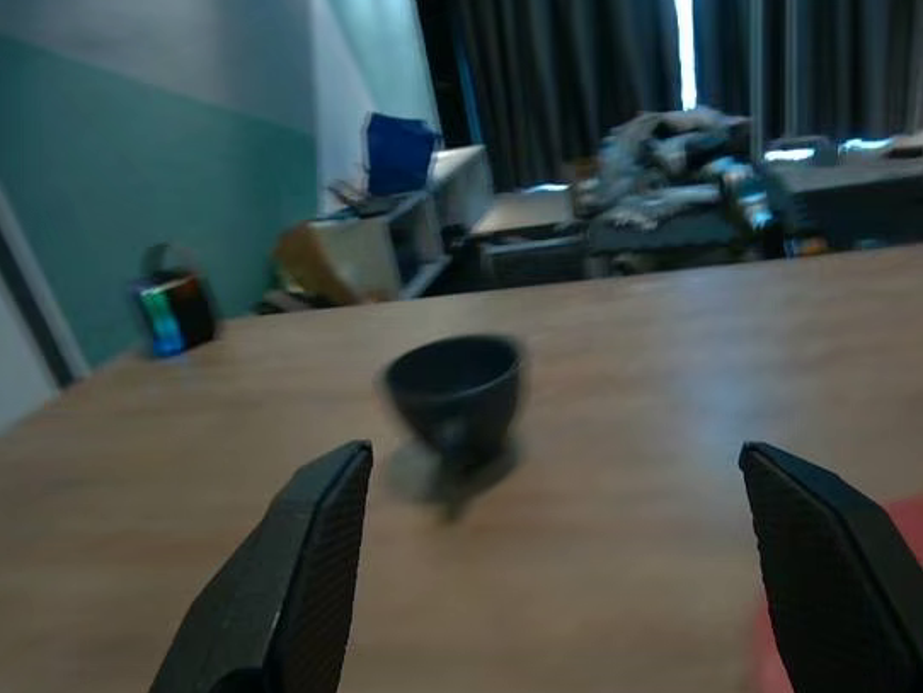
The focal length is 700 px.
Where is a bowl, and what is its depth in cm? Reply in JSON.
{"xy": [458, 418], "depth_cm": 39.1}
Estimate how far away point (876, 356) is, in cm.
46.2
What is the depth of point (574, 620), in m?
0.304
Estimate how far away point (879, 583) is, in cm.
7.2
